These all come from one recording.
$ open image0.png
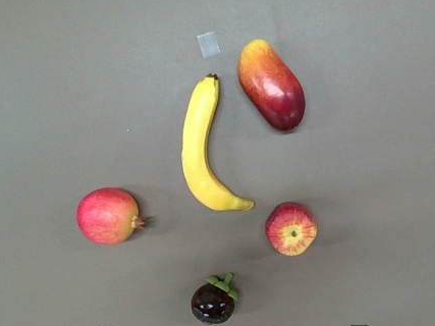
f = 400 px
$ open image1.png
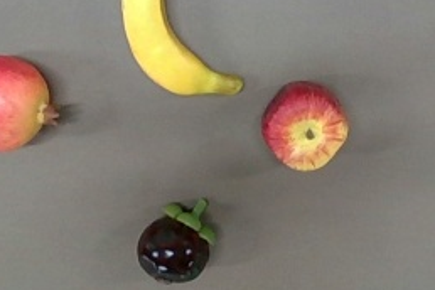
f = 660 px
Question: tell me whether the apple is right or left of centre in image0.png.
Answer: right

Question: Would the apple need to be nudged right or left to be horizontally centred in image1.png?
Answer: left

